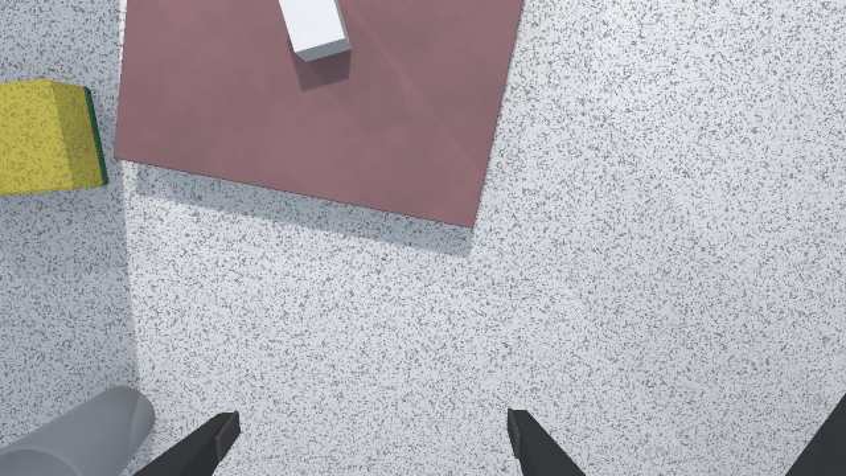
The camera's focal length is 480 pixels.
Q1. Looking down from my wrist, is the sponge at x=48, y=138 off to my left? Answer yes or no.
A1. yes

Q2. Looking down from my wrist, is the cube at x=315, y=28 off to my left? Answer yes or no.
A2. yes

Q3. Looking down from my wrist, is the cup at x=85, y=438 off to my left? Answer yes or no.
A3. yes

